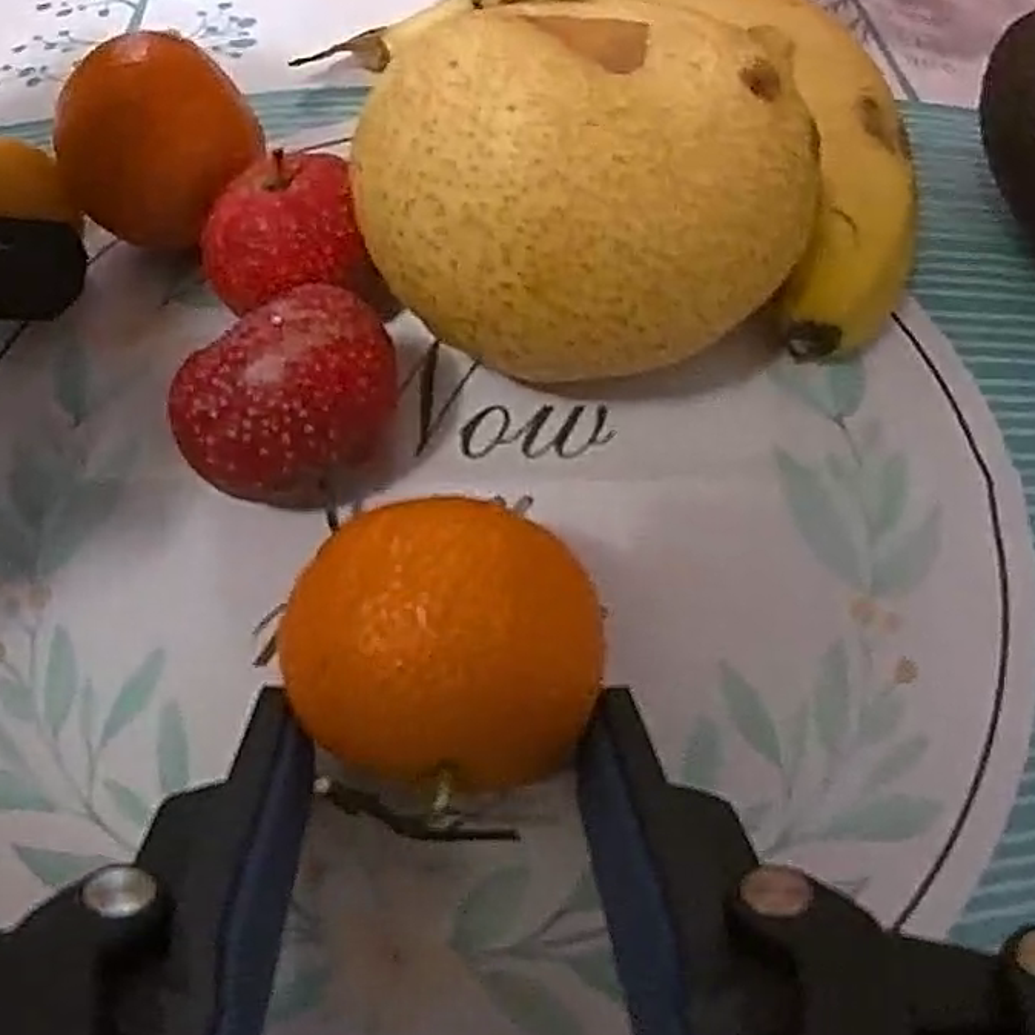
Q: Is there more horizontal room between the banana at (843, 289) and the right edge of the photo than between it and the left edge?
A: no
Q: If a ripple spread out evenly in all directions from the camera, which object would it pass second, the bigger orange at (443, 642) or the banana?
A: the banana
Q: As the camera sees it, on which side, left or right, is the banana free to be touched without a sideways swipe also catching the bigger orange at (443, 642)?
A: right
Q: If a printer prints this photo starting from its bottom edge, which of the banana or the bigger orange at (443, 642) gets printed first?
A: the bigger orange
